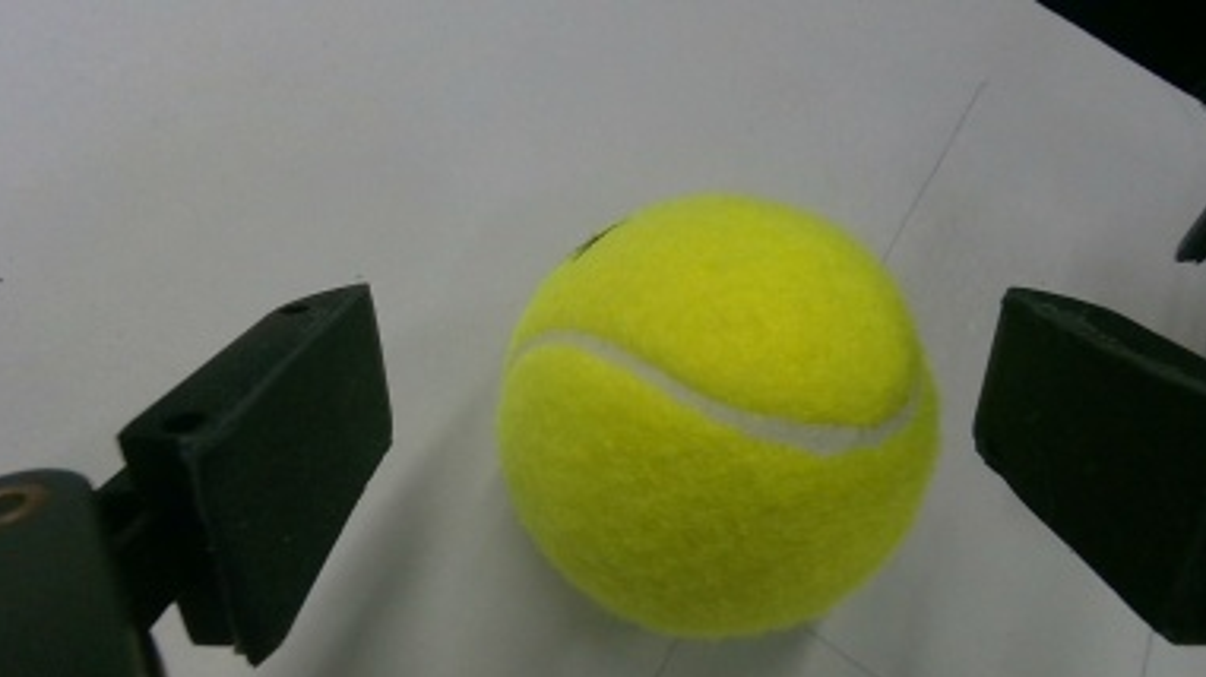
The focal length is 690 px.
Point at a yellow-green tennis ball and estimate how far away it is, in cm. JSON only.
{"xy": [720, 400], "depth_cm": 7.8}
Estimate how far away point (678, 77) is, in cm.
18.9
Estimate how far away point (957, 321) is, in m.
0.178
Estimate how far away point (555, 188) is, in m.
0.162
